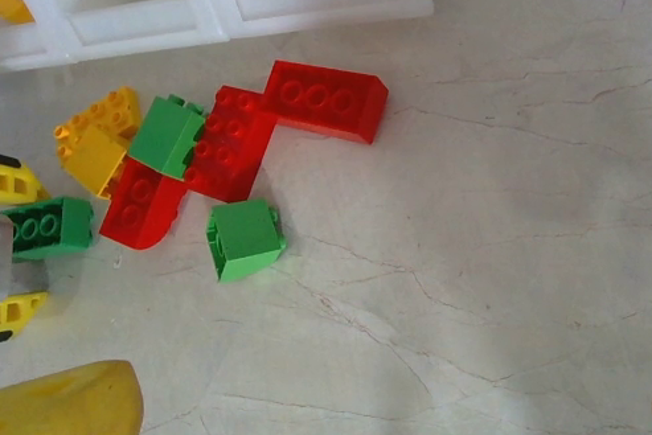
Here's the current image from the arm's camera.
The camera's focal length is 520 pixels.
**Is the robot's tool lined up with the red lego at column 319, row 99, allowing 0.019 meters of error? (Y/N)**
N

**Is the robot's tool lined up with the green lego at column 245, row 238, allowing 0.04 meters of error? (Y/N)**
N

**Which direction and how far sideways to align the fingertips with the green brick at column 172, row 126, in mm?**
Maybe 123 millimeters left.

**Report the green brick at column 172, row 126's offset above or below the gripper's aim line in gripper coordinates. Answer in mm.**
It's 23 millimeters down.

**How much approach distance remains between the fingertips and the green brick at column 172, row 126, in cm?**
20.7 centimeters.

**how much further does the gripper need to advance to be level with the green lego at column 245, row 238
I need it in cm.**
About 15.8 centimeters, forward only.

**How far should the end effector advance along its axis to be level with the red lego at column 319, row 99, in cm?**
About 19.9 centimeters along the axis.

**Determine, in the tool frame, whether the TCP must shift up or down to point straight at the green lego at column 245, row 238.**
The gripper should go down.

